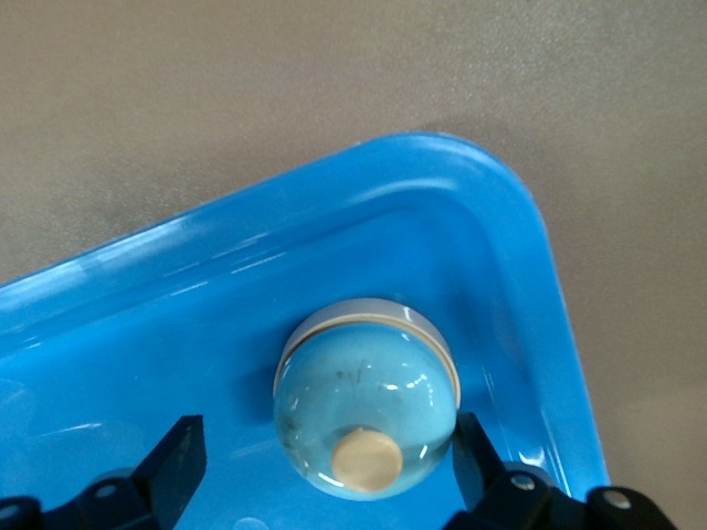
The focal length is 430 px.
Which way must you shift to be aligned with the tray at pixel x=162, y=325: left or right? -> left
